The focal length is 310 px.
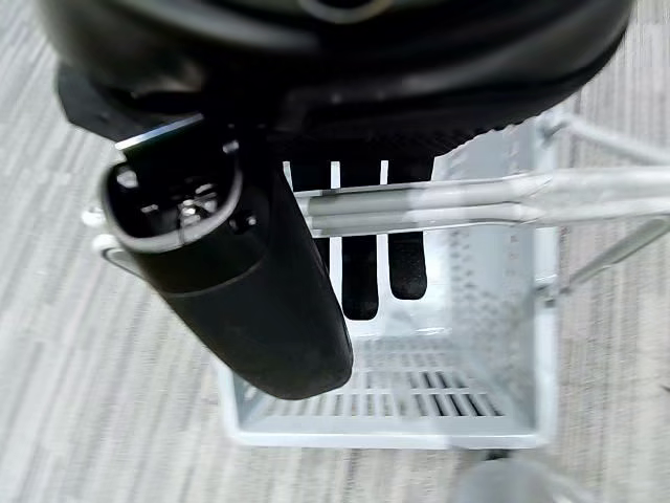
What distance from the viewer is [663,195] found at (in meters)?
0.116

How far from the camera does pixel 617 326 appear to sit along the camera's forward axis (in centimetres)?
51.1

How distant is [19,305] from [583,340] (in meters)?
1.509

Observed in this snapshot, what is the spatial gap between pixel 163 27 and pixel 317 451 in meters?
0.683

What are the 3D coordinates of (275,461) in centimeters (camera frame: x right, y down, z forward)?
(-11.4, 39.4, 62.0)

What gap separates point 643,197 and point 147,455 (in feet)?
3.040

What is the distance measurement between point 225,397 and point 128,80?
0.863 feet

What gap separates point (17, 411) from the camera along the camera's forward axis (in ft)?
2.891

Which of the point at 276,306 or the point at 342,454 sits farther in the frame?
the point at 342,454

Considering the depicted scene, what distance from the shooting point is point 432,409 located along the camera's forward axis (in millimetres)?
277

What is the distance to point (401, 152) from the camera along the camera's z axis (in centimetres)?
7.9

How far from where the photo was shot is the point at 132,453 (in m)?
0.725

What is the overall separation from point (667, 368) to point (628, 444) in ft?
0.430

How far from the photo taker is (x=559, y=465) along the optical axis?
0.483 meters

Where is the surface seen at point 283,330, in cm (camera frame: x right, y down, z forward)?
(-1.1, 1.5, 6.8)

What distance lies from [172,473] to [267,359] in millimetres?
820

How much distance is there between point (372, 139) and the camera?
6.6 centimetres

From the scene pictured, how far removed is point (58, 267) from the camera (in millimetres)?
1001

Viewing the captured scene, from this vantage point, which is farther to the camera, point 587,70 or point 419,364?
point 419,364

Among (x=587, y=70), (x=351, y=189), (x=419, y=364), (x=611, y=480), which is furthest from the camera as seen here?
(x=611, y=480)

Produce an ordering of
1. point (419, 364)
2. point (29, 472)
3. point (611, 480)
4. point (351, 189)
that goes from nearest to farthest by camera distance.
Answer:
1. point (351, 189)
2. point (419, 364)
3. point (611, 480)
4. point (29, 472)

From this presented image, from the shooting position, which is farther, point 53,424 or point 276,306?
point 53,424

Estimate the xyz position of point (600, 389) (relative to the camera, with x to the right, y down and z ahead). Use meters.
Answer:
(0.419, 0.203, 0.495)
